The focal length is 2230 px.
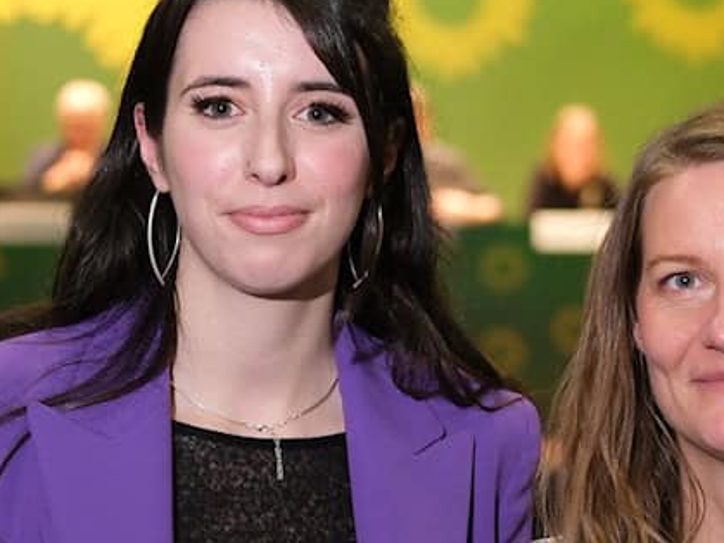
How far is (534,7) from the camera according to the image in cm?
1155

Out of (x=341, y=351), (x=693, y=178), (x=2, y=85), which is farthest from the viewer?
(x=2, y=85)

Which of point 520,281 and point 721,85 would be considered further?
point 721,85

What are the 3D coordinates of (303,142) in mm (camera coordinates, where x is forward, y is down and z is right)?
(1996, -115, -52)

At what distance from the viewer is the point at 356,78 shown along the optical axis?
79.0 inches

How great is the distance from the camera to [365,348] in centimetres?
217

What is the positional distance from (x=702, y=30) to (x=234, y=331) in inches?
381

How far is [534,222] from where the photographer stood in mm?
8232

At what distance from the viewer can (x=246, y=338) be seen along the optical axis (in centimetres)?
207

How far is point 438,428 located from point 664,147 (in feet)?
1.47

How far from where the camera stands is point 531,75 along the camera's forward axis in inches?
454

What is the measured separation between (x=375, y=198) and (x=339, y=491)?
0.93ft

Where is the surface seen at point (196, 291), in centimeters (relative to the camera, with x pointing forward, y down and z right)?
(209, 2, -15)

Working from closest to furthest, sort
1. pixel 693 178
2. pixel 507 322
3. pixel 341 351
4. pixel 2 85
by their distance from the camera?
pixel 693 178
pixel 341 351
pixel 507 322
pixel 2 85

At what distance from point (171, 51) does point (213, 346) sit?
0.28m

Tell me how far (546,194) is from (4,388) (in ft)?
24.5

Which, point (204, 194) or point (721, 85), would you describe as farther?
point (721, 85)

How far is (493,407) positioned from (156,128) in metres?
0.42

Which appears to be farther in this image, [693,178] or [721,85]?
[721,85]

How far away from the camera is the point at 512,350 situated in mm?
8126

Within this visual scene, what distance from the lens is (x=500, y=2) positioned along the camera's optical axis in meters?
11.5

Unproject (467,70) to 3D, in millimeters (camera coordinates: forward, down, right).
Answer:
(11559, -1044, 545)

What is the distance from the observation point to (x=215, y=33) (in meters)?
2.00
